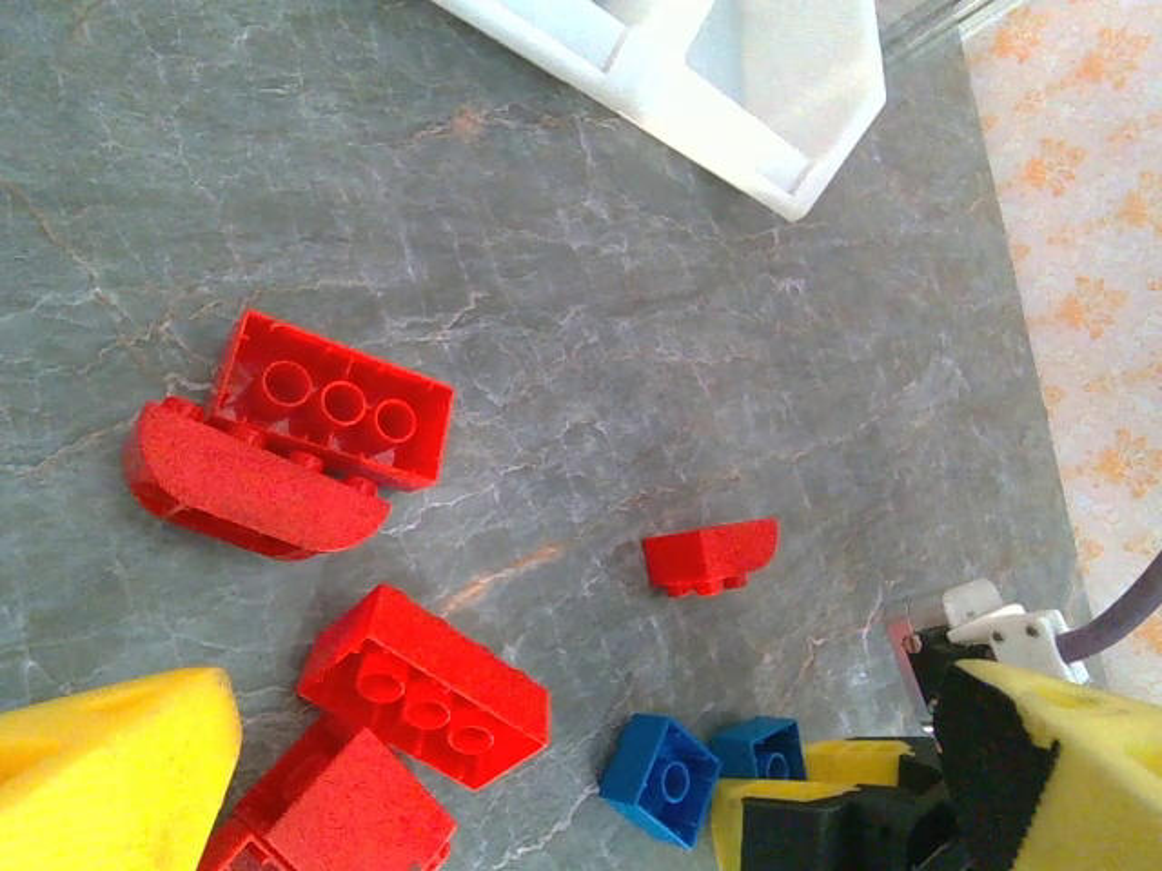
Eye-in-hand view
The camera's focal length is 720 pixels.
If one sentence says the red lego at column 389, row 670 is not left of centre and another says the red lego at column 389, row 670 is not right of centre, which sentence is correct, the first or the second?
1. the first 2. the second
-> 2. the second
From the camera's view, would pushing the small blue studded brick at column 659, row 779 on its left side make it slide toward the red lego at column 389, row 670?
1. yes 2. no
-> 2. no
